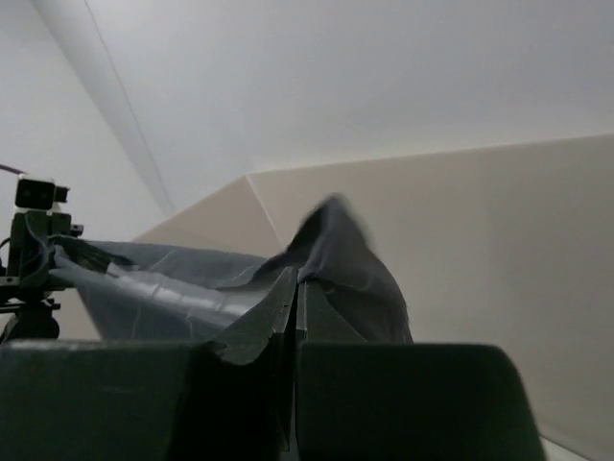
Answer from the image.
Distance of the point at (470, 58) from the lens? Report lengths in m. Number only.
0.419

Depth estimate for the point at (78, 183), please. Report lengths in m. Number only.
1.559

which is nearer, the point at (292, 330) or the point at (546, 18)
point at (292, 330)

